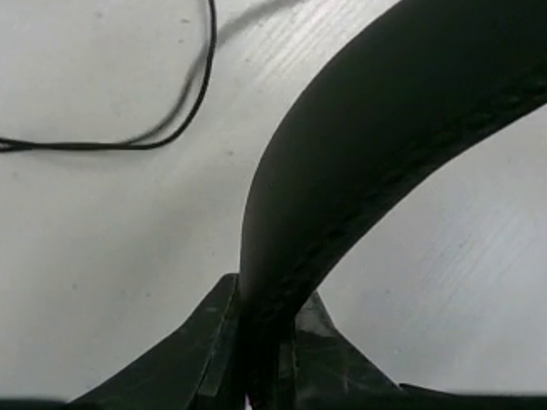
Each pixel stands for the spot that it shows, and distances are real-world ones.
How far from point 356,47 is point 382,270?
0.324 m

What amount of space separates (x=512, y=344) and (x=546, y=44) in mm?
387

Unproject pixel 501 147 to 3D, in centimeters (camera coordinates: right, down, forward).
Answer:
(14.8, -3.7, 42.1)

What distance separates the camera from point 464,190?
0.417 m

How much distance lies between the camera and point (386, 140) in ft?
0.286

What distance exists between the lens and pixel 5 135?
1.232 feet

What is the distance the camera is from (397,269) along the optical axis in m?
0.412

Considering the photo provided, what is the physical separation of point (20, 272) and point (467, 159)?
28.2cm

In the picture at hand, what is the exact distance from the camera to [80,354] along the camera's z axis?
15.16 inches

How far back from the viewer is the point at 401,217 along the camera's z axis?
0.412 m

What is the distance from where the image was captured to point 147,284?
15.34 inches

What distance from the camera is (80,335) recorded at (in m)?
0.385

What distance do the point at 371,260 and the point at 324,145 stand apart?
1.053ft

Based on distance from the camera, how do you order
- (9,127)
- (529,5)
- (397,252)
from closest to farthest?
(529,5) → (9,127) → (397,252)

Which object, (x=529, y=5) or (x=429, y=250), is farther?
(x=429, y=250)

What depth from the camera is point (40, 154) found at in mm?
379

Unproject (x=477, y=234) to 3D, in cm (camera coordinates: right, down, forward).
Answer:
(13.3, 1.9, 42.0)

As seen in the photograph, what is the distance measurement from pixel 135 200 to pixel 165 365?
303 mm

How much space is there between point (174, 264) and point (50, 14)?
0.161 metres

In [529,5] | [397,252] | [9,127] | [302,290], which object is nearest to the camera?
[529,5]

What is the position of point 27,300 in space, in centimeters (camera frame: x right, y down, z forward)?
(-14.3, 5.6, 38.0)

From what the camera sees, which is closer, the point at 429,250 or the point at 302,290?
the point at 302,290

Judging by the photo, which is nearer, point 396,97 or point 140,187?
point 396,97
